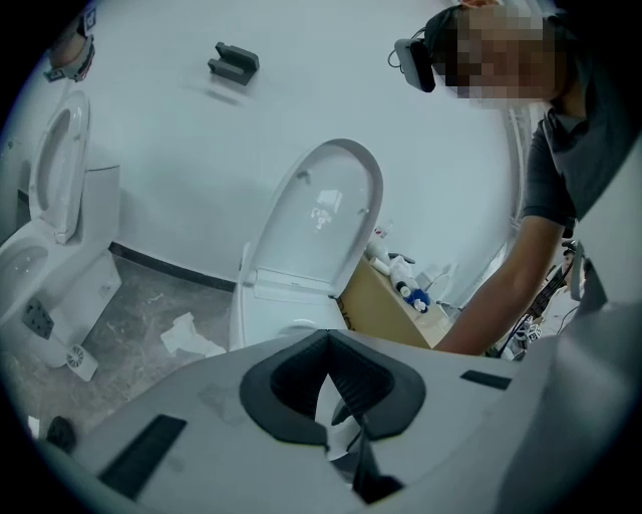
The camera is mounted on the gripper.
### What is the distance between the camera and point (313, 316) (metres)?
0.481 m

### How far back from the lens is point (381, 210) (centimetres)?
78.4 cm

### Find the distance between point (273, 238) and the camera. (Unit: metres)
0.438 m

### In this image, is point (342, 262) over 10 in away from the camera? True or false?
true

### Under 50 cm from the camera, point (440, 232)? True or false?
false

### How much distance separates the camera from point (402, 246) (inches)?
39.0 in

